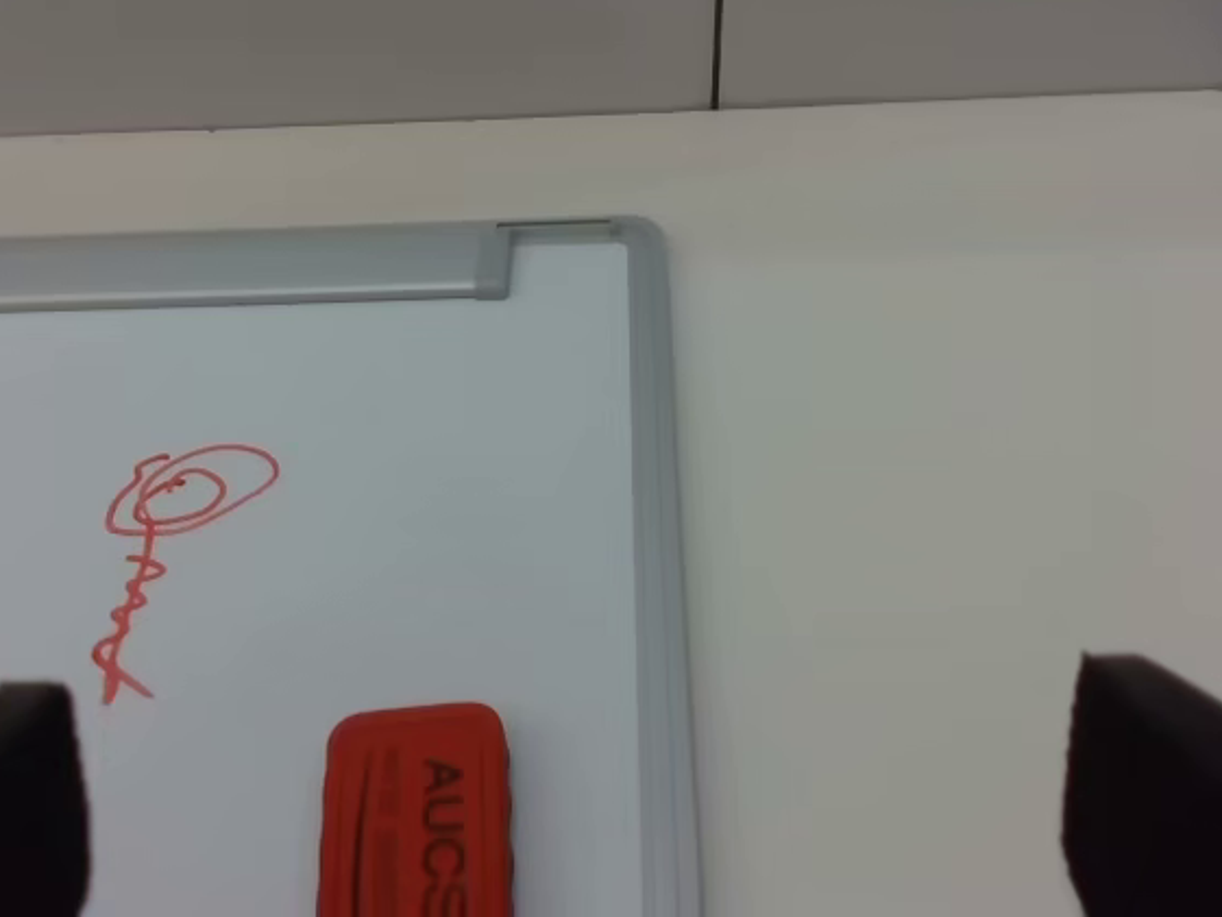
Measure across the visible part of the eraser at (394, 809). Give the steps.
True size ≈ 5.6 cm
Opposite edges: (323, 809), (510, 809)
Apparent size = 510 - 323 = 187 px
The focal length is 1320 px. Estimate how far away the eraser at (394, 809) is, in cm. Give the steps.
Distance from the camera = focal length · true size / apparent size = 1320 · 5.6 / 187 = 39.5 cm
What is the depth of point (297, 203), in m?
0.634
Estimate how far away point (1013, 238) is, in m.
0.589
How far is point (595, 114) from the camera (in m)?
0.673
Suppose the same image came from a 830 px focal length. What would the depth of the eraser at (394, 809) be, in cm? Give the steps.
Distance from the camera = focal length · true size / apparent size = 830 · 5.6 / 187 = 24.9 cm
